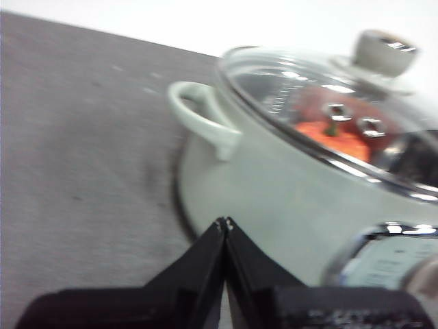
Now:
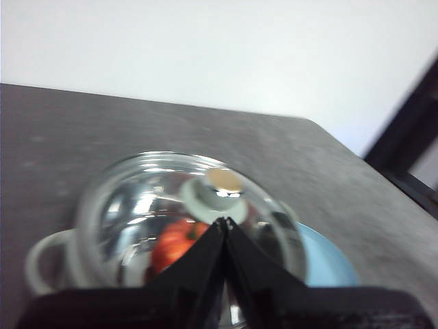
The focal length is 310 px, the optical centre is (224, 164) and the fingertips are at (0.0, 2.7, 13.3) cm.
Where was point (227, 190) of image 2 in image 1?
[399, 43]
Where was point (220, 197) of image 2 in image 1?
[393, 49]
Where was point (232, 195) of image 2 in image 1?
[406, 50]
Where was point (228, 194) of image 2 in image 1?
[401, 47]
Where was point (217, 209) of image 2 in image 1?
[383, 72]
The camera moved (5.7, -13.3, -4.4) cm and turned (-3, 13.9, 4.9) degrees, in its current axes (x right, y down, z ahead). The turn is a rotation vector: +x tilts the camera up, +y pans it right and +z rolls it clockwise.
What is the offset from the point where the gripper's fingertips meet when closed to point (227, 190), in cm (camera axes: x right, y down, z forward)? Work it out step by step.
In image 1: (399, 43)
Lens distortion: small
With the camera's turn undone = (399, 43) rotated by (3, -13.9, -4.9) degrees = (303, 26)
Disparity in y = 26 - 190 = -164 px
Pixels from centre = 26 - 164 = -138 px
Depth = (focal length · move down - pixels from centre · move ahead) / disparity = (310 · (-13.3) - (-138) · (-4.4)) / (-164) = (-4123 - 607.2) / (-164) = -4730.2 / (-164) = 28.8 cm
Right of the camera = (x - centre x) · depth / focal length = (227 - 224) · 28.8 / 310 = 0.3 cm
Down from the camera = (y - centre y) · depth / focal length = (190 - 164) · 28.8 / 310 = 2.4 cm
From the fingertips = (right, down, depth) - fingertips = (0.3, 2.4, 28.8) - (0.0, 2.7, 13.3) = (0.3, -0.3, 15.5) cm
Between the fingers? no
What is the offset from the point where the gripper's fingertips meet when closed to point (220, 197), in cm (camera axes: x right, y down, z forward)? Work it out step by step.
In image 1: (393, 49)
Lens distortion: small
With the camera's turn undone = (393, 49) rotated by (3, -13.9, -4.9) degrees = (298, 31)
Disparity in y = 31 - 197 = -166 px
Pixels from centre = 31 - 164 = -133 px
Depth = (focal length · move down - pixels from centre · move ahead) / disparity = (310 · (-13.3) - (-133) · (-4.4)) / (-166) = (-4123 - 585.2) / (-166) = -4708.2 / (-166) = 28.4 cm
Right of the camera = (x - centre x) · depth / focal length = (220 - 224) · 28.4 / 310 = -0.4 cm
Down from the camera = (y - centre y) · depth / focal length = (197 - 164) · 28.4 / 310 = 3.0 cm
From the fingertips = (right, down, depth) - fingertips = (-0.4, 3.0, 28.4) - (0.0, 2.7, 13.3) = (-0.4, 0.3, 15.1) cm
Between the fingers? no
